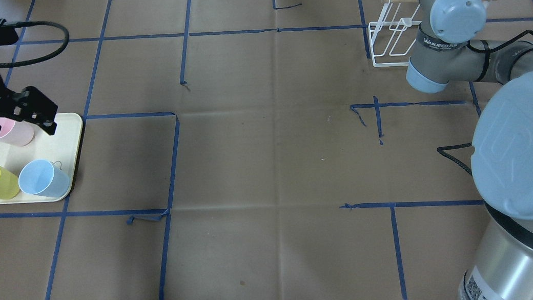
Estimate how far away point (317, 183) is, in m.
0.804
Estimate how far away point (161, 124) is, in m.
0.885
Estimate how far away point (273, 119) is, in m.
0.873
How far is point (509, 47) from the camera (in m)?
0.589
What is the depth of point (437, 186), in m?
0.788
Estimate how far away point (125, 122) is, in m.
0.895
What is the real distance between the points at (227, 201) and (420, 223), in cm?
41.7
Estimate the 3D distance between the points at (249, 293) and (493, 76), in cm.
60.9
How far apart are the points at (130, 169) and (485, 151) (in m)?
0.741
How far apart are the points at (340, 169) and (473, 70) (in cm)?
33.9
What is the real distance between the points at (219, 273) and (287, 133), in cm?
34.1
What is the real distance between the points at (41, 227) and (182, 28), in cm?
59.4
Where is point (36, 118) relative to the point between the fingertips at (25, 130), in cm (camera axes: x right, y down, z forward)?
5.1, -2.0, -5.0
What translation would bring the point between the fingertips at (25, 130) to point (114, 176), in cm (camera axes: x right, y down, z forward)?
3.3, 11.8, 25.6
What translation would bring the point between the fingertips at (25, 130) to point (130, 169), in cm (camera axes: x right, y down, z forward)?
7.0, 10.2, 26.0
